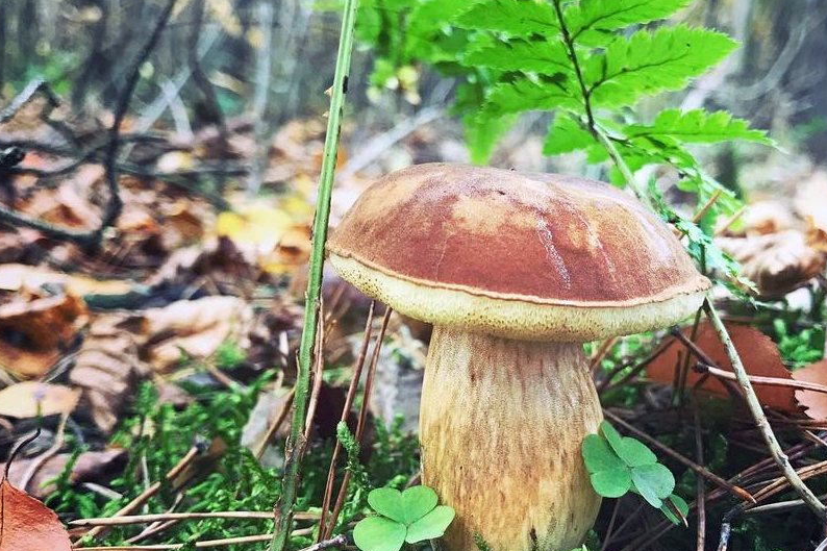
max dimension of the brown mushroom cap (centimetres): 8.4
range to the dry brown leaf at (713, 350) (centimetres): 23.3
